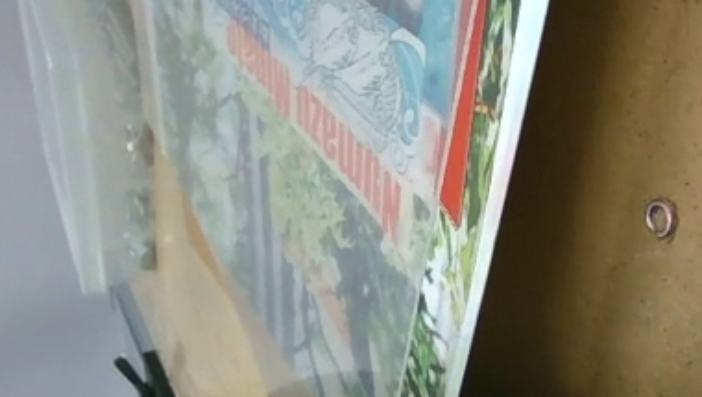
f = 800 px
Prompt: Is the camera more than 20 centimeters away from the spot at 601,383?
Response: nope

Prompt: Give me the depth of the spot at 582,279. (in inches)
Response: 4.4

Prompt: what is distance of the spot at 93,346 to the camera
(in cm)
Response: 88.2

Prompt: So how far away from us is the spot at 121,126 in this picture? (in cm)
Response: 43.8

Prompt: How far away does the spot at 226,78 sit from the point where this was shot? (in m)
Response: 0.266

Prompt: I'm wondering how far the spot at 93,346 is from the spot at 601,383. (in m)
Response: 0.841

